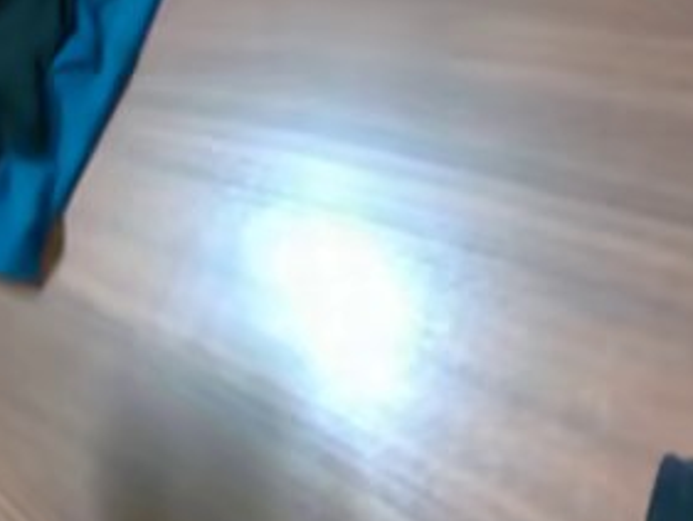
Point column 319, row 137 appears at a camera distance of 479 mm.
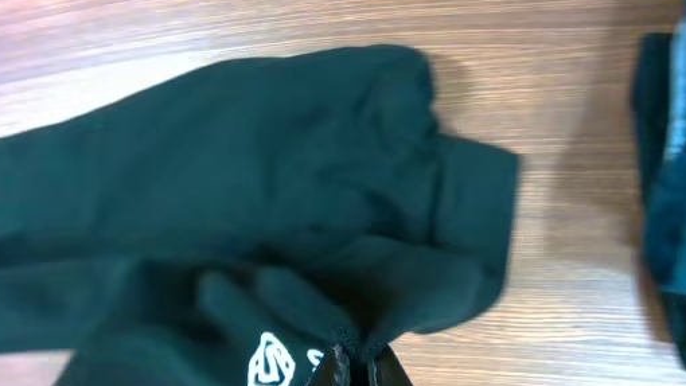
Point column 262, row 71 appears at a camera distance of 412 mm.
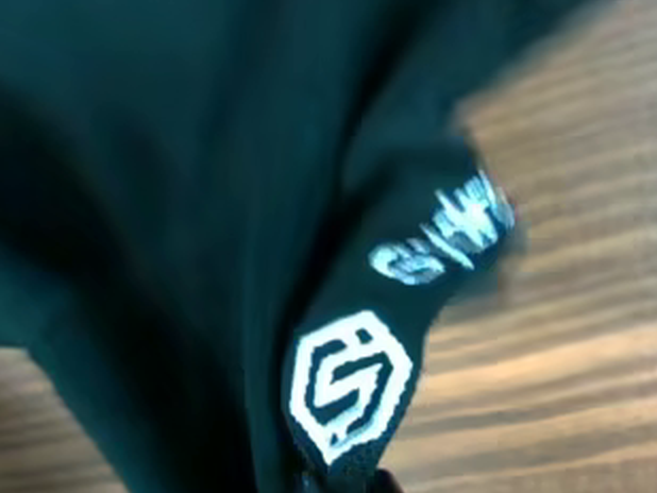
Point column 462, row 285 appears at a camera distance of 219 mm.
